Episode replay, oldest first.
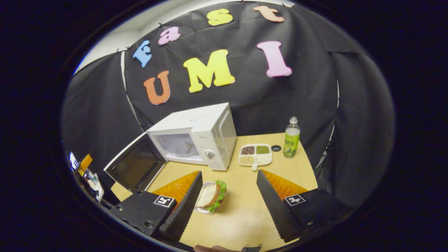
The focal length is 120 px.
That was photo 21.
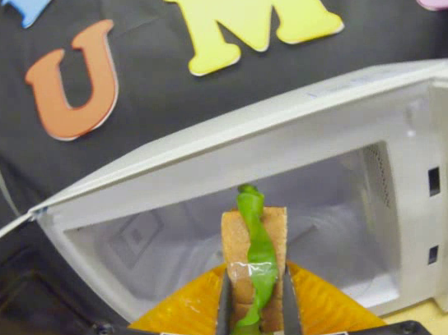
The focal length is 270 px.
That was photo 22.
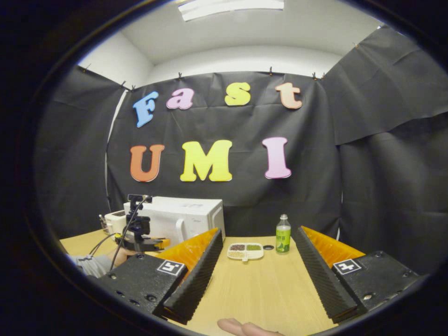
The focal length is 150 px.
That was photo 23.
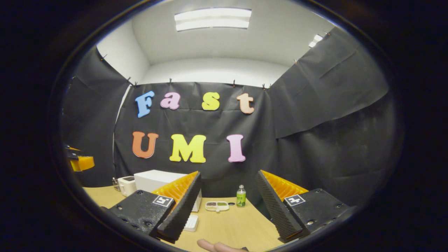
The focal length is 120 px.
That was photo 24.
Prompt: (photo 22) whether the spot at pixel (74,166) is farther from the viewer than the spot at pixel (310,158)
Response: Yes

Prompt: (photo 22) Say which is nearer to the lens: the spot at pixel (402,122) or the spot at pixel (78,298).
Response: The spot at pixel (402,122)

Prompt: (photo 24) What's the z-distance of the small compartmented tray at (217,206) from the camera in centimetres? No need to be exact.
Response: 62 centimeters

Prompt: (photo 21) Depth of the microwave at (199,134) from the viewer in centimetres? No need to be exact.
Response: 39 centimeters

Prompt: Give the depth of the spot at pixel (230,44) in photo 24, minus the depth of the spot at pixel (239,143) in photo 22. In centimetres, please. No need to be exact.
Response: 153 centimeters

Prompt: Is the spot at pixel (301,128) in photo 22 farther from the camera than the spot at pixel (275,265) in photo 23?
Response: No

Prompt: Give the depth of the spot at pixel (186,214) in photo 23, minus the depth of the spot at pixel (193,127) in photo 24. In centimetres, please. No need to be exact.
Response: -59 centimeters

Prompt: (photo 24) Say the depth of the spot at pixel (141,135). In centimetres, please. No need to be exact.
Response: 94 centimeters

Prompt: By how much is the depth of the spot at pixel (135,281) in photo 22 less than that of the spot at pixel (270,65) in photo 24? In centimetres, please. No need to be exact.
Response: 183 centimeters

